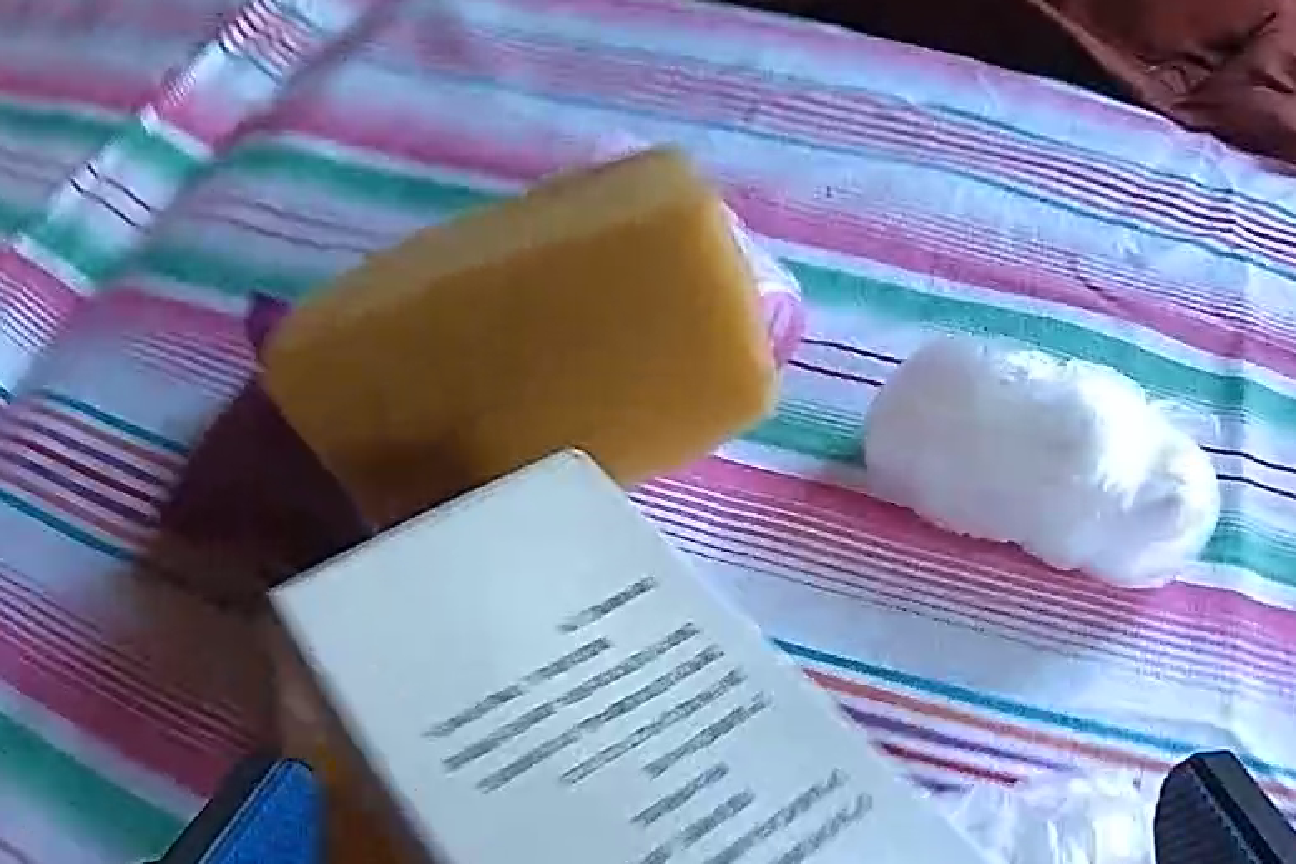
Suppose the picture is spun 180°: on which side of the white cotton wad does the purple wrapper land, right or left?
right

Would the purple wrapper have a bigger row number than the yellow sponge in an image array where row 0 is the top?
yes

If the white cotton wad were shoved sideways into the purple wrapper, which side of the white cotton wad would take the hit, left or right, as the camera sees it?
left

